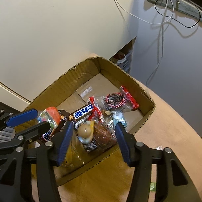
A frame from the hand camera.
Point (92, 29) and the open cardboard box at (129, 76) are 21.5 centimetres apart.
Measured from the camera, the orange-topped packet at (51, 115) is 15.4 centimetres away.
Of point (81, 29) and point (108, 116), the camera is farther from point (81, 29).
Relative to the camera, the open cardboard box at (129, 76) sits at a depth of 16.8 centimetres.
